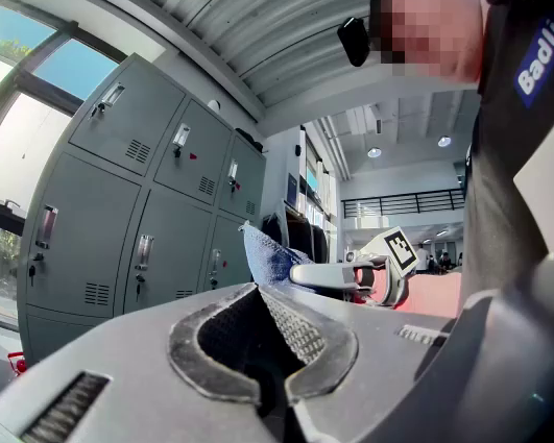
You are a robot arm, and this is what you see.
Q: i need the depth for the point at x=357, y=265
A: 7.4 inches
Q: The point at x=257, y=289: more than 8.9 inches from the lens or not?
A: no
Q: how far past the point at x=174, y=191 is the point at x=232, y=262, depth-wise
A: 9.2 inches
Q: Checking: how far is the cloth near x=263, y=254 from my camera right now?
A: 7.7 inches
